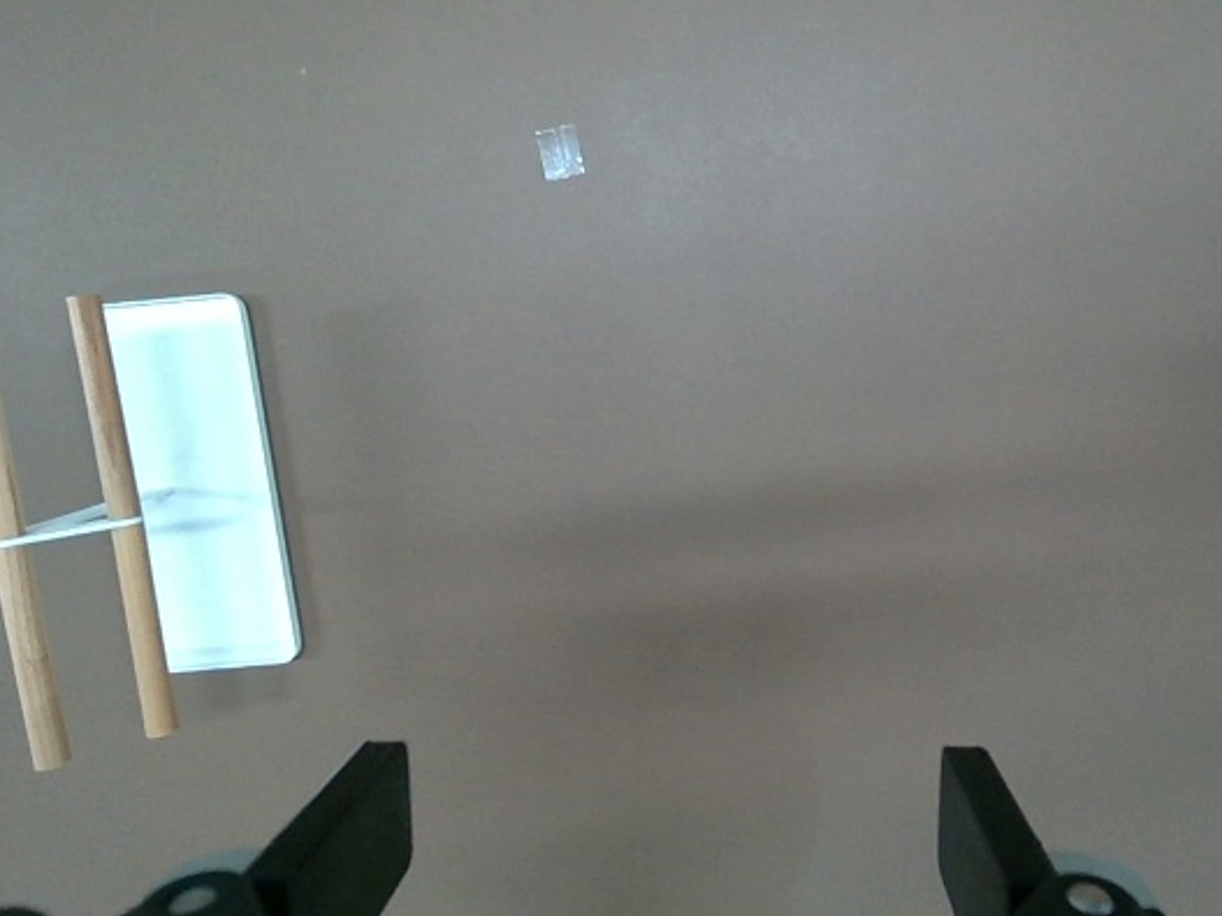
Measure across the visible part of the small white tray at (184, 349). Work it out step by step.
Physical span ≈ 24.0 cm
Edge pixels: (174, 301), (235, 667)
Apparent span = √((235 − 174)² + (667 − 301)²) = 371 px
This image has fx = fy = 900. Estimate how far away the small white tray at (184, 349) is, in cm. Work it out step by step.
Depth = focal length × physical span ÷ apparent span = 900 × 24.0 ÷ 371 = 58.2 cm
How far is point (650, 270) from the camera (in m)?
0.557
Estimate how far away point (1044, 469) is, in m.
0.575
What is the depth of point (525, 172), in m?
0.549
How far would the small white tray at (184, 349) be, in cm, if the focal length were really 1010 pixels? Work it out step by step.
Depth = focal length × physical span ÷ apparent span = 1010 × 24.0 ÷ 371 = 65.3 cm
